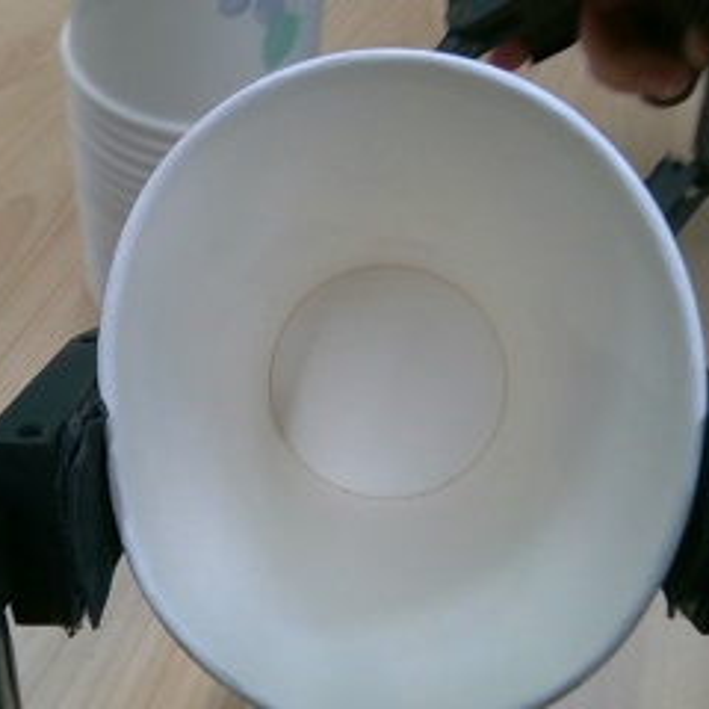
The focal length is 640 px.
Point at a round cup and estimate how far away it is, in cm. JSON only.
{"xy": [403, 350], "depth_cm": 12.1}
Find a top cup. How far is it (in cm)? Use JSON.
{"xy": [172, 51], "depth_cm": 15.8}
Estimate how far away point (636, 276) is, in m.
0.080
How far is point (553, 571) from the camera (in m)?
0.086
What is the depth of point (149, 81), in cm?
16.4
